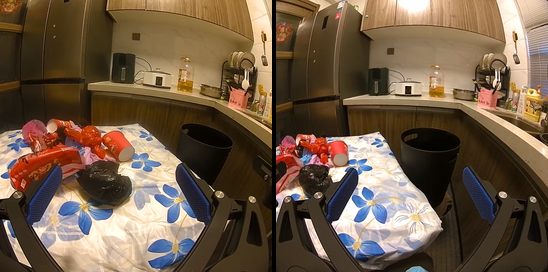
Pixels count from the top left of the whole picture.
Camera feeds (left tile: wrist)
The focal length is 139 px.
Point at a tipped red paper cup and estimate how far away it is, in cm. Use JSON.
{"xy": [118, 145], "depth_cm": 37.1}
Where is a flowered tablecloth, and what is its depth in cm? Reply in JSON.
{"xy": [97, 232], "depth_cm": 19.0}
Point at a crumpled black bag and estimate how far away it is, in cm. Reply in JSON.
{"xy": [106, 186], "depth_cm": 23.7}
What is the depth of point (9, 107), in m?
1.042
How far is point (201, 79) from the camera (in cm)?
128.0
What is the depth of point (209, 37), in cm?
106.7
